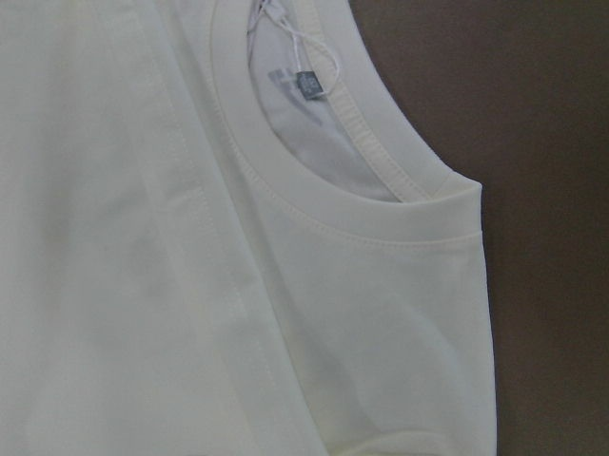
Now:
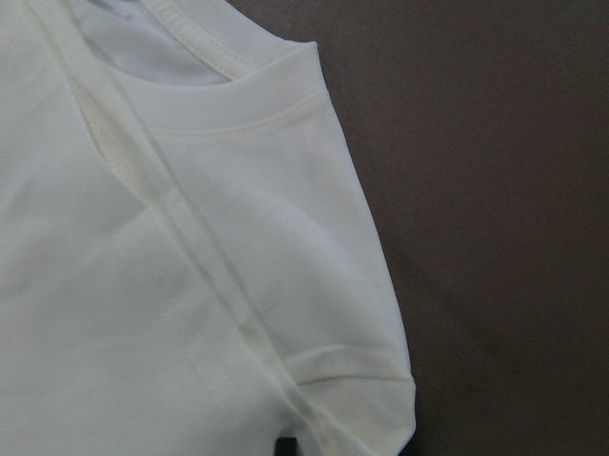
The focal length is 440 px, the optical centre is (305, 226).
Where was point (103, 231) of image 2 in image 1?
[277, 307]
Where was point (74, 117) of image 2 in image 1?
[265, 206]
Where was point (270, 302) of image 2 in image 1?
[398, 395]
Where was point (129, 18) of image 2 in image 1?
[319, 120]
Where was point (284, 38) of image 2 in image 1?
[453, 169]
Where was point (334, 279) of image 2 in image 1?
[451, 391]
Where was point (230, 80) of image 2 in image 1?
[398, 200]
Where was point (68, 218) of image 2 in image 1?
[252, 290]
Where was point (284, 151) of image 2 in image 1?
[433, 277]
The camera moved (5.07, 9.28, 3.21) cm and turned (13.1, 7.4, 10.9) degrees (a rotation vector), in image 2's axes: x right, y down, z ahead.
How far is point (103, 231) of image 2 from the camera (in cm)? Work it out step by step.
In image 1: (277, 307)
Lens distortion: small
Corrected for the turn = (277, 307) rotated by (-13.1, -7.4, -10.9) degrees = (243, 429)
Parallax in y = 429 - 231 = 198 px
Pixels from centre = 429 - 226 = 203 px
Depth = (focal length * move down - pixels from centre * move ahead) / parallax = (440 * 9.28 - 203 * 3.21) / 198 = (4083.2 - 651.63) / 198 = 3431.57 / 198 = 17.3 cm
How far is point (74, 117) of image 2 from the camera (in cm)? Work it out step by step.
In image 1: (265, 206)
Lens distortion: small
Corrected for the turn = (265, 206) rotated by (-13.1, -7.4, -10.9) degrees = (212, 322)
Parallax in y = 322 - 117 = 205 px
Pixels from centre = 322 - 226 = 96 px
Depth = (focal length * move down - pixels from centre * move ahead) / parallax = (440 * 9.28 - 96 * 3.21) / 205 = (4083.2 - 308.16) / 205 = 3775.04 / 205 = 18.4 cm
